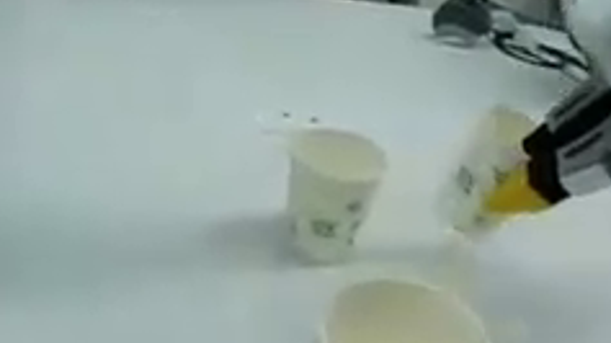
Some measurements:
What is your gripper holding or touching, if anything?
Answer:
My yellow fingertip appears to be touching or holding a pale paper cup with a printed pattern.
I'm curious how long the single cup seen at [333, 189] is.
Answer:
Roughly 10.1 cm at its longest.
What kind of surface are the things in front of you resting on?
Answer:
They are resting on a plain white surface, like a tabletop.
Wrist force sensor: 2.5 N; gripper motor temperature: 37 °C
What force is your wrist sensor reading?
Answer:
My wrist force sensor reads 2.5 N.
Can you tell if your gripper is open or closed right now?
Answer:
It's hard to be certain because the view is blurry and only part of my gripper shows, but it looks partly closed.
Ignore everything else; how wide is the single cup seen at [333, 189]?
Answer:
About 6.5 cm across.
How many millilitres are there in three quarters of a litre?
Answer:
750 millilitres
